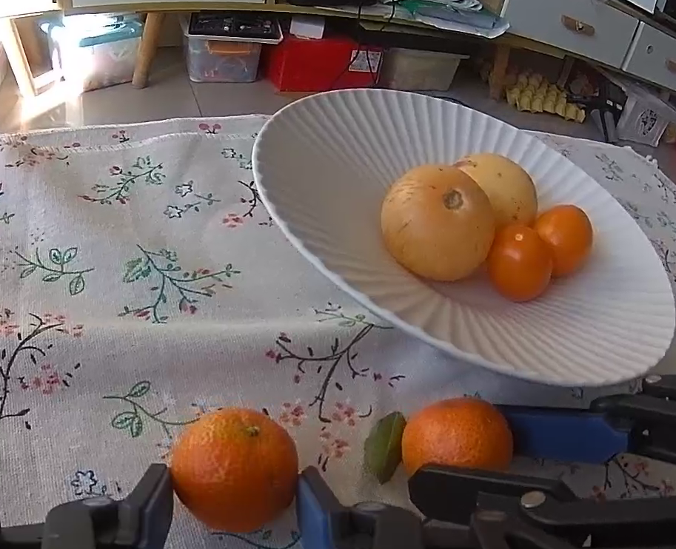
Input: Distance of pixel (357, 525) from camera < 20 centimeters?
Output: Yep
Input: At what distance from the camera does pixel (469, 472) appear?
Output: It's roughly 15.0 centimeters from the lens.
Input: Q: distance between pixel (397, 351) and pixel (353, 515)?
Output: Looks like 12.1 centimeters.
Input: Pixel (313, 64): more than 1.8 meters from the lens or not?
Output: Nope
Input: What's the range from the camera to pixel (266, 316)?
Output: 22.3 centimeters or so.
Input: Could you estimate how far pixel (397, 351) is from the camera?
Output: Approximately 22.5 centimeters.
